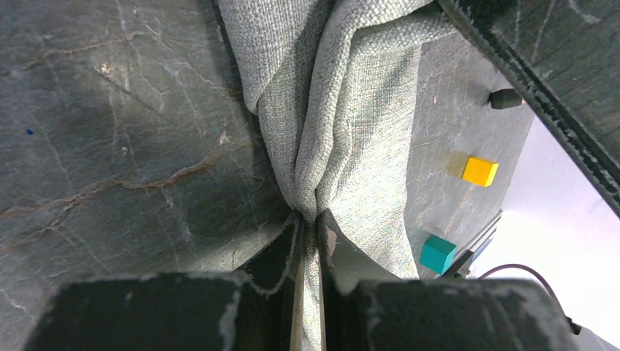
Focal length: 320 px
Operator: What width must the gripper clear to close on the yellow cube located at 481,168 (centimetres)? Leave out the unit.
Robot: 2.9
